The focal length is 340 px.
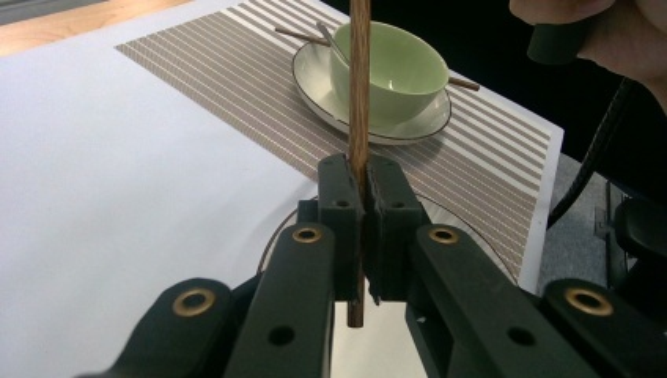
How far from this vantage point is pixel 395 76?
0.387 meters

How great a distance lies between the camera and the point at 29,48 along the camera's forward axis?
330 mm

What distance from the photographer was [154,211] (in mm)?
249

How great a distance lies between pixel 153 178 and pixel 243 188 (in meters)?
0.069

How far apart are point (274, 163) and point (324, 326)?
26.2 cm

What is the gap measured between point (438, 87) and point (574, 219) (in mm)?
1520

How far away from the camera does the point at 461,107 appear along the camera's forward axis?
441 millimetres

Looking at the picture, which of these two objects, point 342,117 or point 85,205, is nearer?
point 85,205

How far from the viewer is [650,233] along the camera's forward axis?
0.374m

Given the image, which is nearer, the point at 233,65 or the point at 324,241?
the point at 324,241

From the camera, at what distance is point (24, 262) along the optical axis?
0.682ft

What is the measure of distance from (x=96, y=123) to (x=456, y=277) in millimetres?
322

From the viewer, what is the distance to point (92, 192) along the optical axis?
24.6cm

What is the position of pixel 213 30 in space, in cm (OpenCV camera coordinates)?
(-14.6, -19.3, 41.4)

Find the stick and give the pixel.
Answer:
(361, 77)

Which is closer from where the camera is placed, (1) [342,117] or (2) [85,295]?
(2) [85,295]

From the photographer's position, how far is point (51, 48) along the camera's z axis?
0.329m

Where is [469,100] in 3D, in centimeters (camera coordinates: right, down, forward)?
(18.4, -12.0, 45.9)
